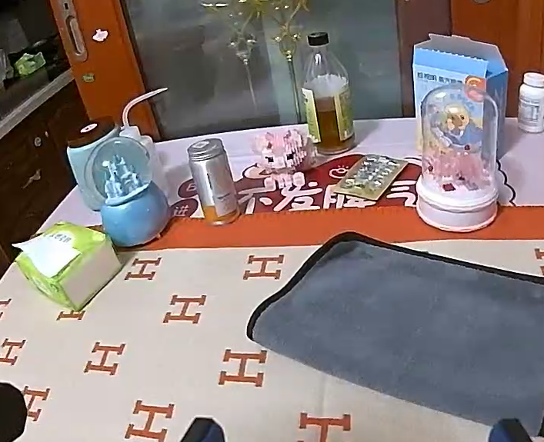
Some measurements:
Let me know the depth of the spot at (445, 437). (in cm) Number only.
34.2
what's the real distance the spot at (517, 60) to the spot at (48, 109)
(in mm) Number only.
1734
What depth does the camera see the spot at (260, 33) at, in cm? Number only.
86.3
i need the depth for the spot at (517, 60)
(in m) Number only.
0.736
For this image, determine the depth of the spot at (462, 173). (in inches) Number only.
21.1
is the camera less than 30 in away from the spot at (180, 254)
yes
